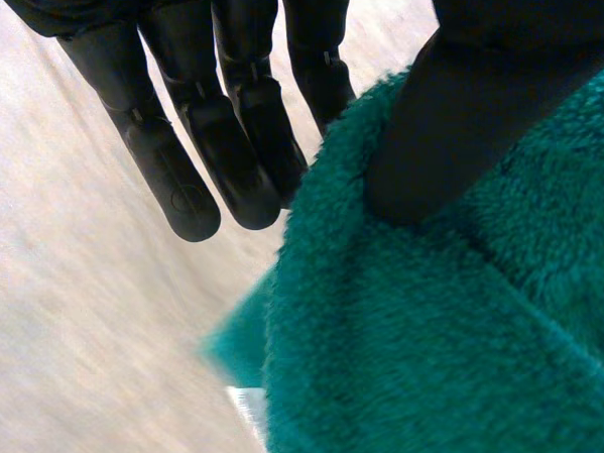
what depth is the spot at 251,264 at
57.3 cm
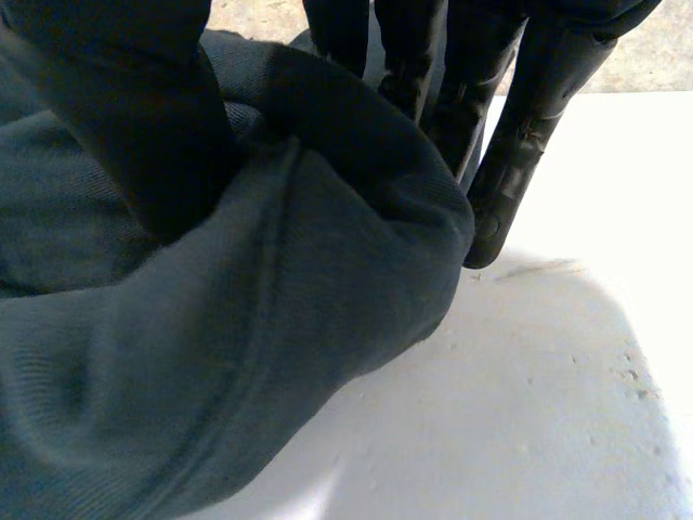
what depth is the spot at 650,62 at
51.0 cm
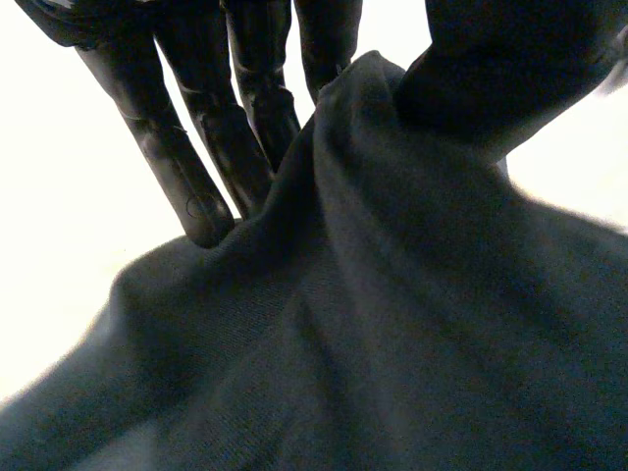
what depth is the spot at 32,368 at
54.8 cm
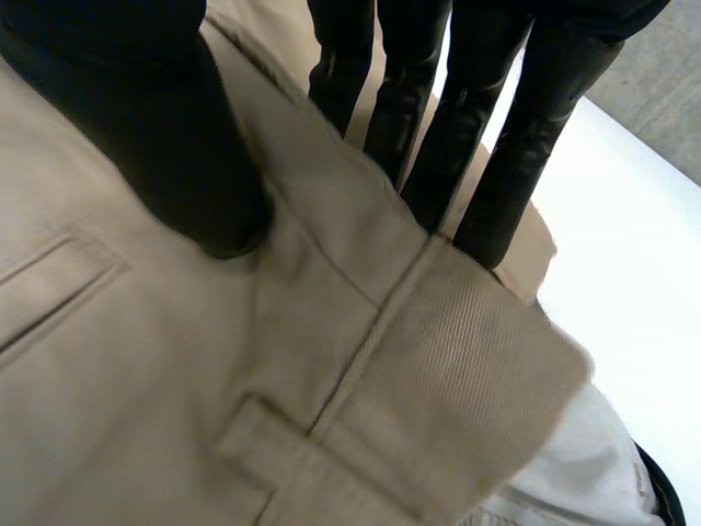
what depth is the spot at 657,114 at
50.5 cm
